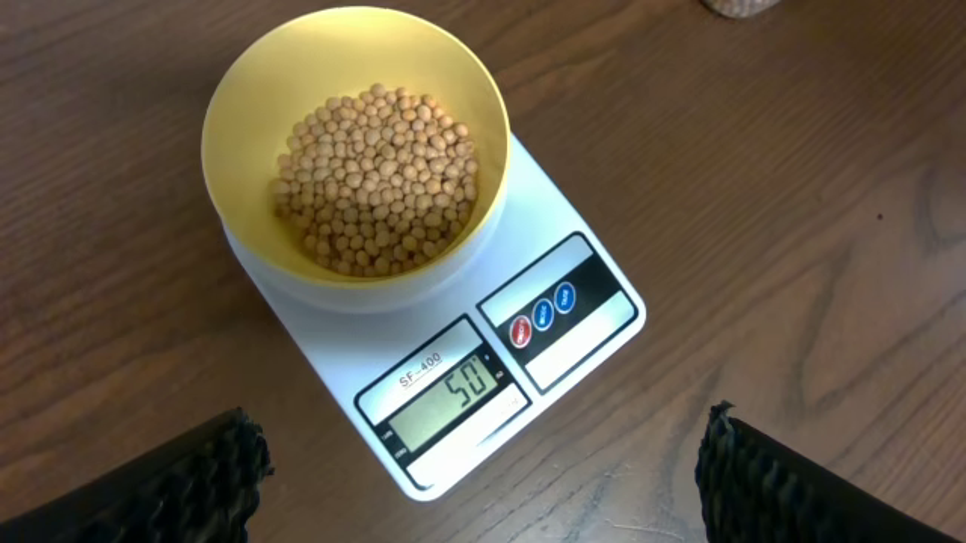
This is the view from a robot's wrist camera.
Q1. which one closer to gripper, the white scale at 444,370 or the pale yellow bowl at 340,50?
a) the pale yellow bowl
b) the white scale
A1. b) the white scale

